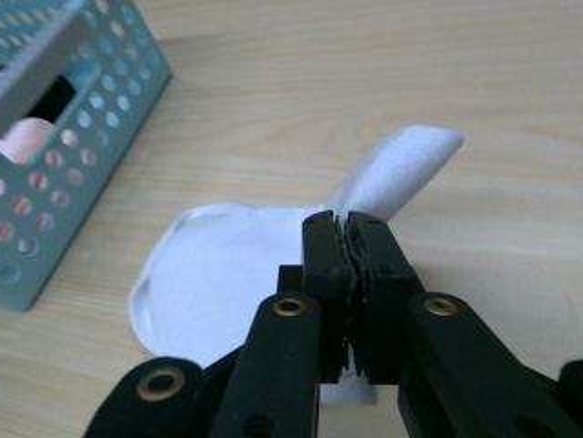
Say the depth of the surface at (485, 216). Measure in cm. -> Approximately 16.8 centimeters
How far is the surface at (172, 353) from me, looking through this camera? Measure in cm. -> Approximately 17.1 centimeters
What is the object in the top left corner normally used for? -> It is a basket, normally used for storing or carrying small items.
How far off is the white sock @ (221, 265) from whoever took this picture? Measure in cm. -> Approximately 18.8 centimeters
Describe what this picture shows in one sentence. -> A black gripper is in front of a white fabric item that looks like a sock, lying on a light wood-grain surface near a blue-green basket with round holes.
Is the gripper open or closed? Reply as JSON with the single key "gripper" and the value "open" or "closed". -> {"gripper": "closed"}
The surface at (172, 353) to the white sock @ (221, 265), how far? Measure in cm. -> Approximately 4.3 centimeters
